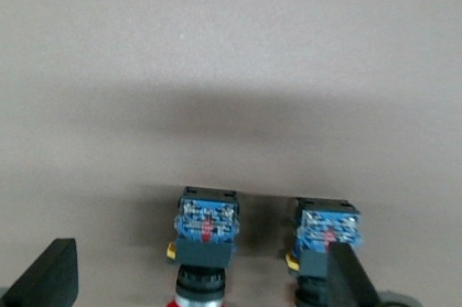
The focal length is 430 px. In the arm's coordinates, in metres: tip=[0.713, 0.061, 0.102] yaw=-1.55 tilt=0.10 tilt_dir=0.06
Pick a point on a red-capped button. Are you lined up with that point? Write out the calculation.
Red-capped button: at (201, 266)
Going straight down, the gripper lands at: (214, 198)
Error right in the image ≈ -0.009 m
Error up in the image ≈ -0.039 m
Image right, in the arm's axes = (cos(yaw), sin(yaw)) = (cos(-1.55), sin(-1.55)) = (0.021, -1.000)
Image up, in the arm's axes = (-sin(yaw), cos(yaw)) = (1.000, 0.021)
Move = error right * image right + error up * image up = -0.009 * (0.021, -1.000) + (-0.039) * (1.000, 0.021) = (-0.039, 0.008) m
New position = tip + move = (0.713, 0.061) + (-0.039, 0.008) = (0.674, 0.069) m
Length of the move = sqrt((-0.039)^2 + 0.008^2) = 0.040 m
Lined up (within 0.02 m)? 0.040 >= 0.02, so no
